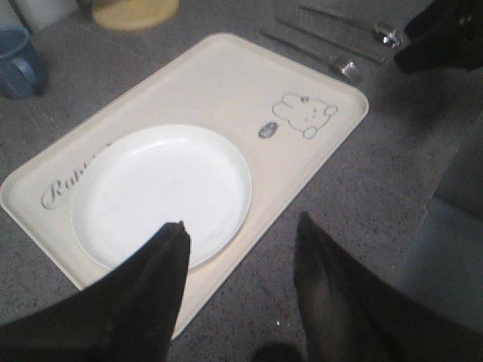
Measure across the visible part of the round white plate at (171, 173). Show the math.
Real size ≈ 18.0 cm
Edge pixels: (73, 197), (250, 195)
Size in the image = sqrt((250 - 73)^2 + (197 - 195)^2) = 177 px
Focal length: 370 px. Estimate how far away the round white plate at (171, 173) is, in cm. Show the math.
Depth = focal length * real size / size in the image = 370 * 18.0 / 177 = 37.6 cm
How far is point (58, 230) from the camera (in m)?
0.377
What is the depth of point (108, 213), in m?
0.382
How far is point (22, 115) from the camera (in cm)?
49.4
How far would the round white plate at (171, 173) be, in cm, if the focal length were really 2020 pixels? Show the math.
Depth = focal length * real size / size in the image = 2020 * 18.0 / 177 = 205.4 cm
